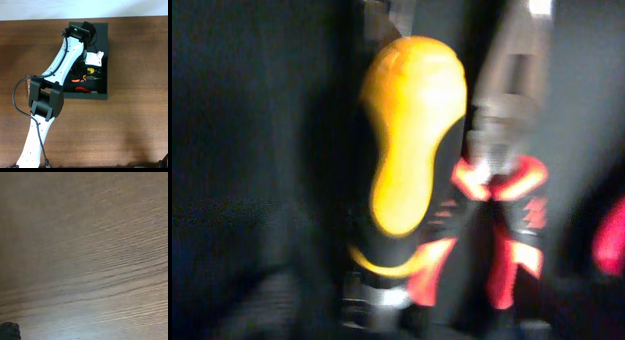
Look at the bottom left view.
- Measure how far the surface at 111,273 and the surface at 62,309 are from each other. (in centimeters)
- 7.9 centimeters
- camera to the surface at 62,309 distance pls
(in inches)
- 15.2 inches
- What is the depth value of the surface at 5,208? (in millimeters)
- 376 millimeters
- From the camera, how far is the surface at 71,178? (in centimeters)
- 32.6 centimeters
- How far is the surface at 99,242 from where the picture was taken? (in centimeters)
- 33.6 centimeters
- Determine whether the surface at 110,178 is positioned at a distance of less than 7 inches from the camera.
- No
